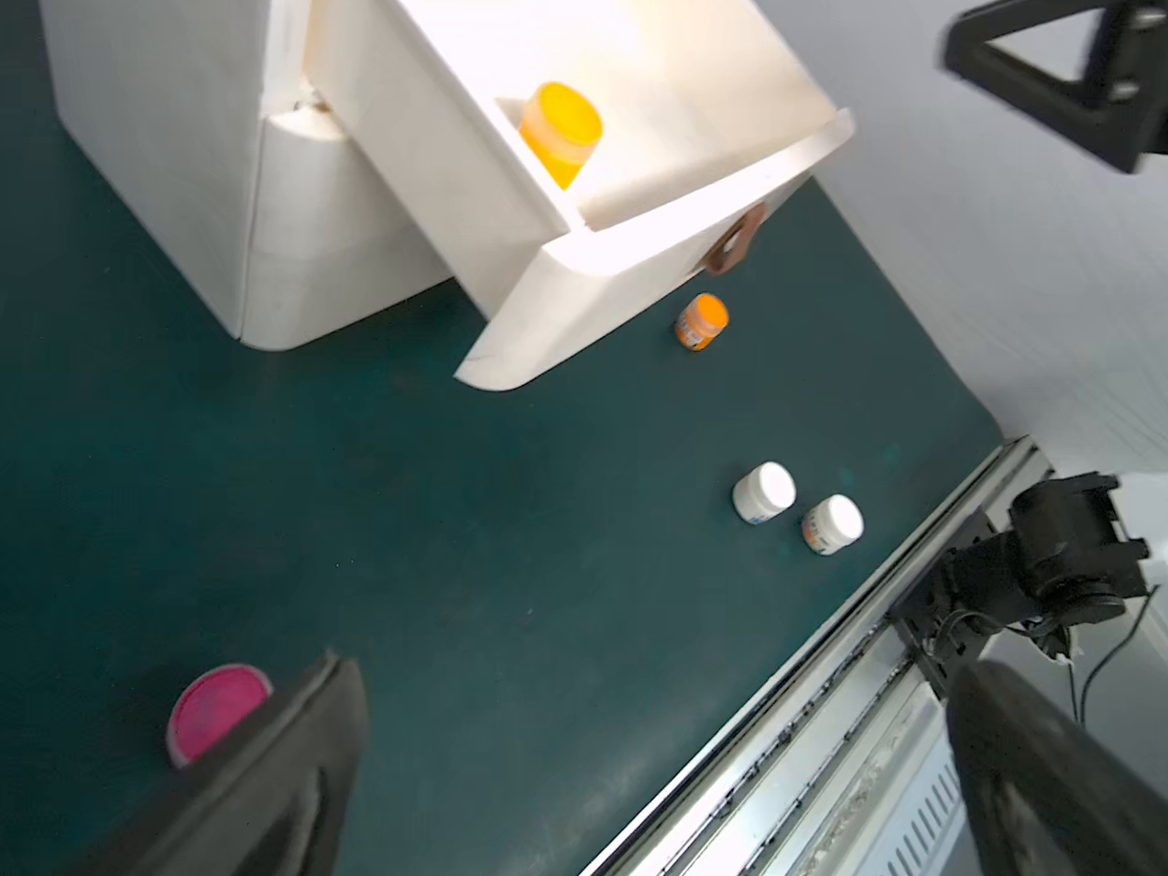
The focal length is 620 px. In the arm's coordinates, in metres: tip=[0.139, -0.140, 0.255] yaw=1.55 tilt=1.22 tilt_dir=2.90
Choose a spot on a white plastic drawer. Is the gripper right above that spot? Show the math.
White plastic drawer: at (676, 155)
Where the gripper would land: (360, 815)
Error right in the picture ≈ 0.062 m
Error up in the picture ≈ 0.288 m
Picture right, in the arm's axes = (cos(yaw), sin(yaw)) = (cos(1.55), sin(1.55)) = (0.021, 1.000)
Picture up, in the arm's axes = (-sin(yaw), cos(yaw)) = (-1.000, 0.021)
Move = error right × picture right + error up × picture up = 0.062 × (0.021, 1.000) + 0.288 × (-1.000, 0.021) = (-0.287, 0.068) m
New position = tip + move = (0.139, -0.140) + (-0.287, 0.068) = (-0.148, -0.072) m
Distance to move = √((-0.287)² + 0.068²) = 0.295 m
Lined up (within 0.02 m)? 0.295 ≥ 0.02, so no
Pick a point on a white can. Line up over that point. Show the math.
White can: at (768, 487)
Where the gripper would land: (360, 815)
Error right in the picture ≈ 0.215 m
Error up in the picture ≈ 0.186 m
Picture right, in the arm's axes = (cos(yaw), sin(yaw)) = (cos(1.55), sin(1.55)) = (0.021, 1.000)
Picture up, in the arm's axes = (-sin(yaw), cos(yaw)) = (-1.000, 0.021)
Move = error right × picture right + error up × picture up = 0.215 × (0.021, 1.000) + 0.186 × (-1.000, 0.021) = (-0.181, 0.219) m
New position = tip + move = (0.139, -0.140) + (-0.181, 0.219) = (-0.042, 0.079) m
Distance to move = √((-0.181)² + 0.219²) = 0.284 m
Lined up before moving (within 0.02 m)? 0.284 ≥ 0.02, so no
